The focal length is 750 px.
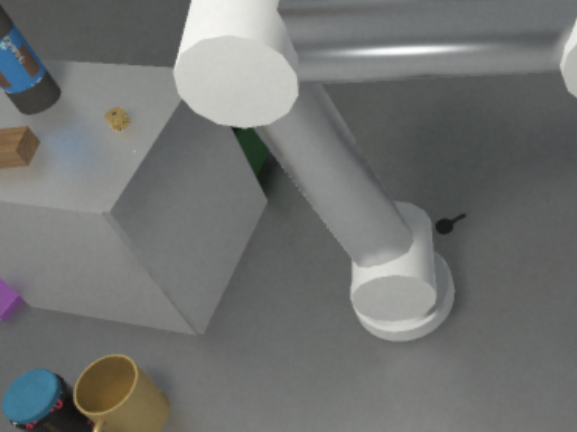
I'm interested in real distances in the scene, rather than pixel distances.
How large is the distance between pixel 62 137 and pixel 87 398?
0.338 meters

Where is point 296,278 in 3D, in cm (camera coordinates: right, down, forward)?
(1.3, 9.4, 113.7)

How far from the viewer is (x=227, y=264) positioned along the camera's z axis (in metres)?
1.164

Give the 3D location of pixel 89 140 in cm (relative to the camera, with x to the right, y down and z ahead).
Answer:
(-24.8, -9.7, 100.9)

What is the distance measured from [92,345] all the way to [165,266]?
23.0cm

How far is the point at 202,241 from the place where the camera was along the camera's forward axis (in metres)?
1.096

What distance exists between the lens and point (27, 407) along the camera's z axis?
1.006 m

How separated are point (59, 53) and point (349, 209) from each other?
3.503ft

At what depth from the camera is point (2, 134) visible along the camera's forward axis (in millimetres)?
1016

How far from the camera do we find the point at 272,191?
4.143 ft

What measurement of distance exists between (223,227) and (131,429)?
0.989 feet

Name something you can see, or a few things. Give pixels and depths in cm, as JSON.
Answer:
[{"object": "block", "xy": [6, 148], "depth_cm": 99.5}, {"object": "mug", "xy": [131, 414], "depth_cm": 99.6}]

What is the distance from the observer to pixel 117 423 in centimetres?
99.7

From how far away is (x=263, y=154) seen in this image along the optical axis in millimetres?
1283

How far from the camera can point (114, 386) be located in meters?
1.071
